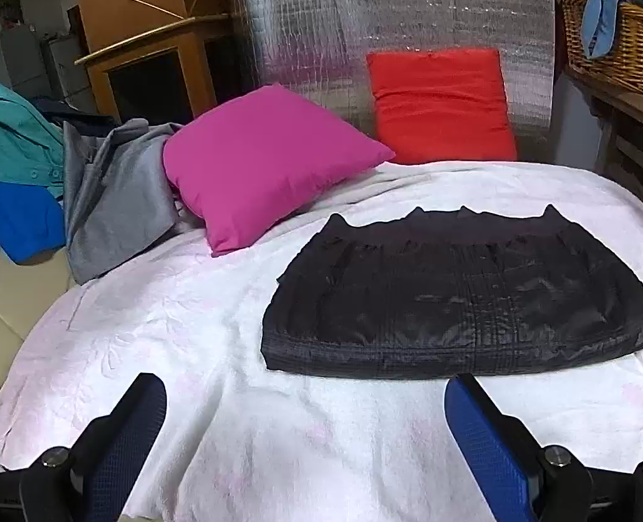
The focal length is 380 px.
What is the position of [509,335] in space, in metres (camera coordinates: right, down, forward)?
(0.203, 0.078, 0.373)

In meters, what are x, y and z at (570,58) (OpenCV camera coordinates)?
(0.692, -0.560, 0.780)

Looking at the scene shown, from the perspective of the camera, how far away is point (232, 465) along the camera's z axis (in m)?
0.358

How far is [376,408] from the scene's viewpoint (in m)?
0.393

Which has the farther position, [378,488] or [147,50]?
[147,50]

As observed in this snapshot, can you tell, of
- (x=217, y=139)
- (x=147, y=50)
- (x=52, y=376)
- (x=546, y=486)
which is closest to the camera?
(x=546, y=486)

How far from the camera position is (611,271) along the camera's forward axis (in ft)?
1.395

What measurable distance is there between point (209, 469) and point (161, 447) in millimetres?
69

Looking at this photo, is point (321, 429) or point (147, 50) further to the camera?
point (147, 50)

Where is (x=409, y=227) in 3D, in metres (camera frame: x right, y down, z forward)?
(0.144, -0.055, 0.617)

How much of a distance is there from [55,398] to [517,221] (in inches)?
32.17

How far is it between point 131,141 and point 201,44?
371 mm

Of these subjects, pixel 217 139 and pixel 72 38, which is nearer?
pixel 217 139

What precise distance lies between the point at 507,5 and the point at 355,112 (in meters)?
0.626

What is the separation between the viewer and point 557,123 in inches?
42.30

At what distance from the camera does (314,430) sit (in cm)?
37.8

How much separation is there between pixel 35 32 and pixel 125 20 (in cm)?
373.6

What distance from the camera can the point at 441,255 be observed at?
493 millimetres

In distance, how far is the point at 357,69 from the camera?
1.102 meters

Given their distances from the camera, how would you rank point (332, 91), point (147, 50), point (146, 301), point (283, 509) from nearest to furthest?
point (283, 509)
point (146, 301)
point (147, 50)
point (332, 91)

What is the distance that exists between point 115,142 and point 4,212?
0.342m

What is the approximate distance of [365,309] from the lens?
436 mm

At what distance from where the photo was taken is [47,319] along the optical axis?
0.574 meters
